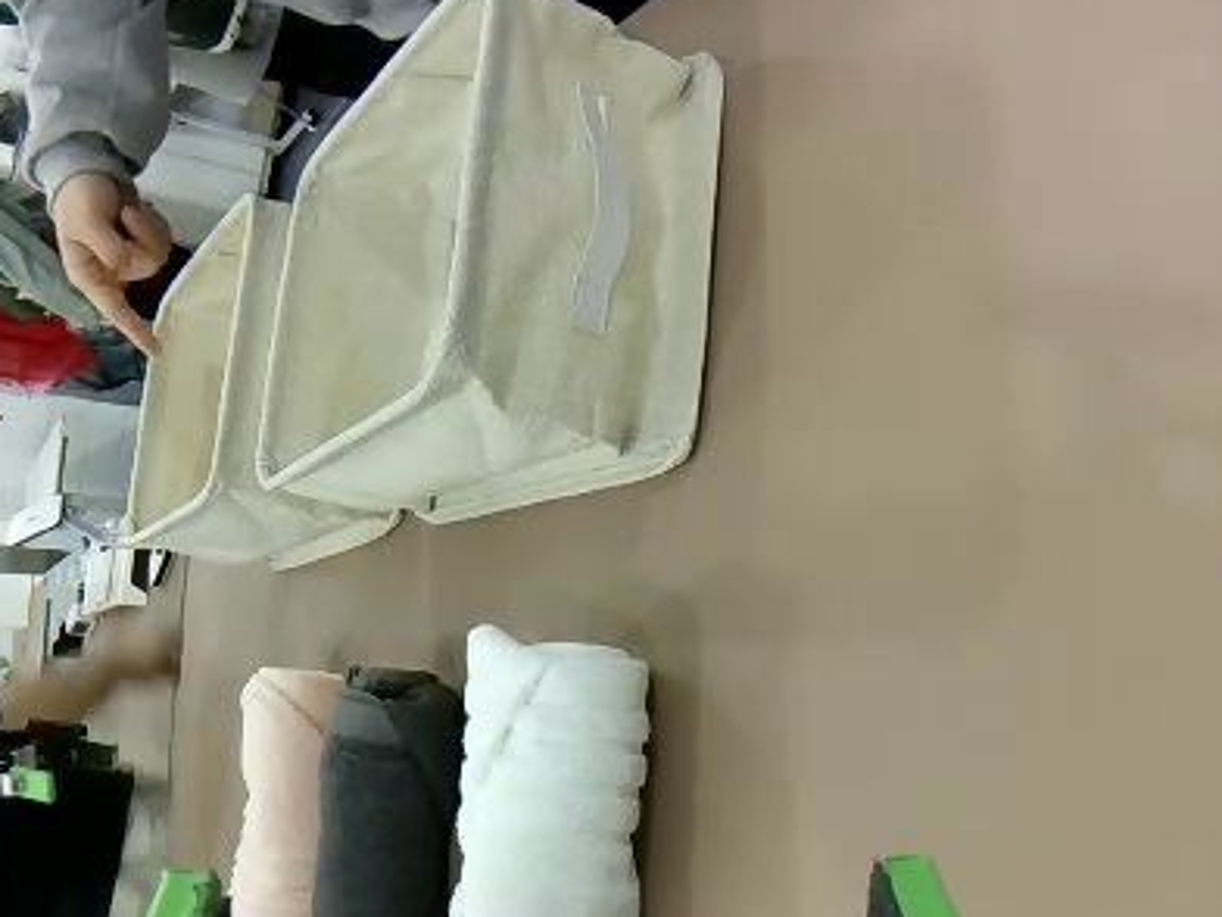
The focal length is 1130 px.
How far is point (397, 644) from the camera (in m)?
0.758
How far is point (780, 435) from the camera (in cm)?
46.4
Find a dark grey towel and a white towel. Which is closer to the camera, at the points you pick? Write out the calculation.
Dark grey towel: pixel (391, 768), depth ≈ 61.3 cm
White towel: pixel (543, 915), depth ≈ 45.8 cm
Compare the depths: 45.8 < 61.3
Answer: white towel
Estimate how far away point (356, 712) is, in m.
0.626
